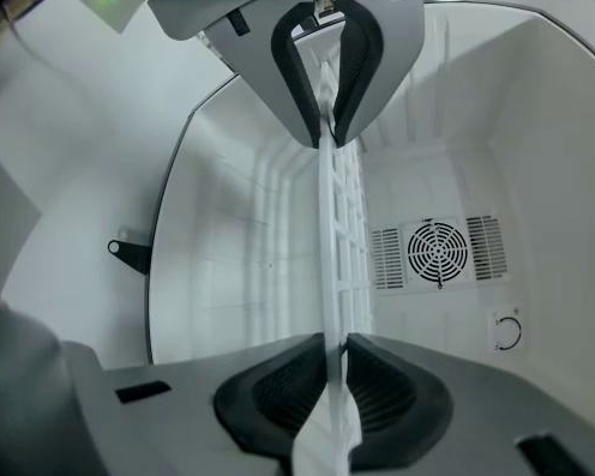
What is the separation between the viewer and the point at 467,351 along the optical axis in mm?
142

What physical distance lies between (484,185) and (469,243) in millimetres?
94

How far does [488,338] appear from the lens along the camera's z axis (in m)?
0.13

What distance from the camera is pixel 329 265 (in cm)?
9.9

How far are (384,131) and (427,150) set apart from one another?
7.8cm

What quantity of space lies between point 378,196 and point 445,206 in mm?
103

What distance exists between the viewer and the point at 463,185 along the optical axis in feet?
0.61

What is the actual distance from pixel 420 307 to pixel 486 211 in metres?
0.17

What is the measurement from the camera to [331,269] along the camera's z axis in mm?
98

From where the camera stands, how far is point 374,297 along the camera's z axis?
232 mm

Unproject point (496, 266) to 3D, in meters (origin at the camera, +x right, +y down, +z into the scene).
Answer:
(0.251, 0.035, 0.143)

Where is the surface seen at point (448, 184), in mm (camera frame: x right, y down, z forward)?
(214, -83, 199)

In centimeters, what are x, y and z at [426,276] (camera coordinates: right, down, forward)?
(17.0, 5.1, 19.7)

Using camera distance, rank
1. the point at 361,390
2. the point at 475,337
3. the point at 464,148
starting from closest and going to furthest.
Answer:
1. the point at 361,390
2. the point at 475,337
3. the point at 464,148

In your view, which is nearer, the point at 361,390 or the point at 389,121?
the point at 361,390

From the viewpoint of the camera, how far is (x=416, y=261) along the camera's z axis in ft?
0.68

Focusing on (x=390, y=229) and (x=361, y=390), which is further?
(x=390, y=229)

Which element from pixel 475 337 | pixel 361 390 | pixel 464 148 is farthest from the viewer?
pixel 464 148

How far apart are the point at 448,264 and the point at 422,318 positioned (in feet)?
0.27

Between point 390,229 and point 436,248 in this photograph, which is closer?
point 436,248

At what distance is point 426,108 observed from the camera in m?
0.17

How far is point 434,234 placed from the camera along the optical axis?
0.656ft

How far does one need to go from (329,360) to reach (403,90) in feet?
0.94
